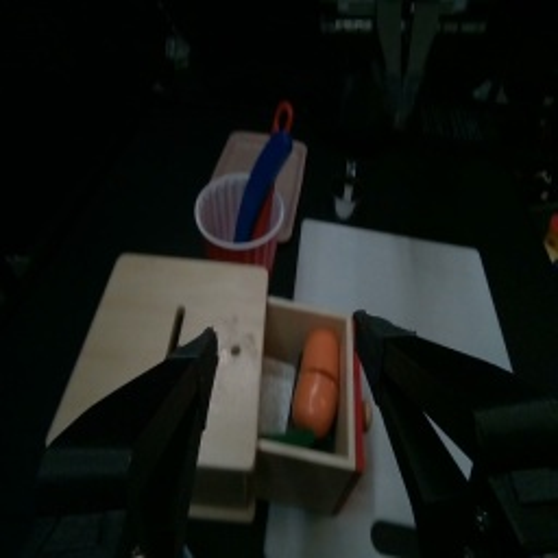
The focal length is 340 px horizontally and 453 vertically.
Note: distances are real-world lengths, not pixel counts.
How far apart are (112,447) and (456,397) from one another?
3.11 inches

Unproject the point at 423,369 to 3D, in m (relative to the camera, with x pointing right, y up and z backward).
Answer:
(0.042, -0.018, -0.094)

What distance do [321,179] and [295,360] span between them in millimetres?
323

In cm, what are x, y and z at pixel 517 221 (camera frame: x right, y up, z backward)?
(41.3, 7.7, -56.8)

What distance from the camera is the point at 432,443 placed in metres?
0.110

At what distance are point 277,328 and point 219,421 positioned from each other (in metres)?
0.113

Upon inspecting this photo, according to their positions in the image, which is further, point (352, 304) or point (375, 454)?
point (352, 304)

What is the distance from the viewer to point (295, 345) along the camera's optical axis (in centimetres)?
35.9

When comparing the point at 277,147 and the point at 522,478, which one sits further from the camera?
the point at 277,147

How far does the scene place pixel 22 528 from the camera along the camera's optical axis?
31.5 centimetres

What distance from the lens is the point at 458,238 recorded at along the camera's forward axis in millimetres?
538

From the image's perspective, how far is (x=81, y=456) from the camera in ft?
0.235

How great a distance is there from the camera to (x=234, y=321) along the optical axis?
0.300m

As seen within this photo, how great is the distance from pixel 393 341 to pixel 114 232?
0.512 metres

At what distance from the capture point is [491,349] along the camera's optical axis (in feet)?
1.376

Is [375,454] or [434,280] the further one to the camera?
[434,280]

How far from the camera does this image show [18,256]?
0.469m
